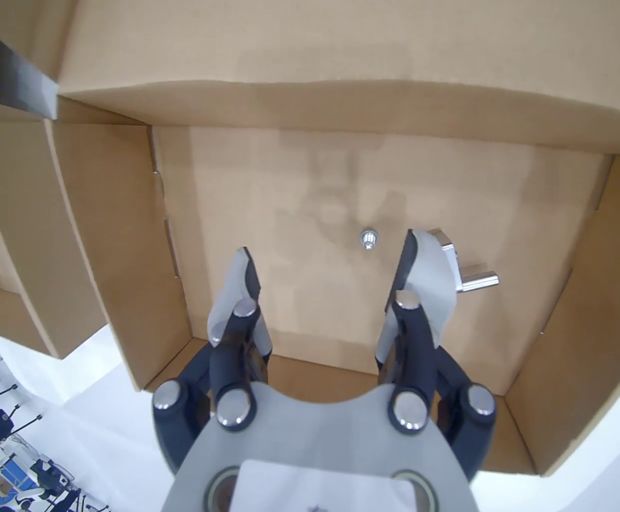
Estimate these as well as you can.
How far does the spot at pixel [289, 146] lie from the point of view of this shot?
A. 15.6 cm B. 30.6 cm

A

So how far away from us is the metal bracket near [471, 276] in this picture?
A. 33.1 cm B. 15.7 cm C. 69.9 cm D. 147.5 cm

B

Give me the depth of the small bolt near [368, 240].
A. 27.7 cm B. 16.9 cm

B

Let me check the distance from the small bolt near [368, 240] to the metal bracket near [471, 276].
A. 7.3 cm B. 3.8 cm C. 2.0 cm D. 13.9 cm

A

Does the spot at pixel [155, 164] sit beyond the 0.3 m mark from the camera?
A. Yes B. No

B

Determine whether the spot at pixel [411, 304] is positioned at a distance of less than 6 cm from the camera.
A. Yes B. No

B

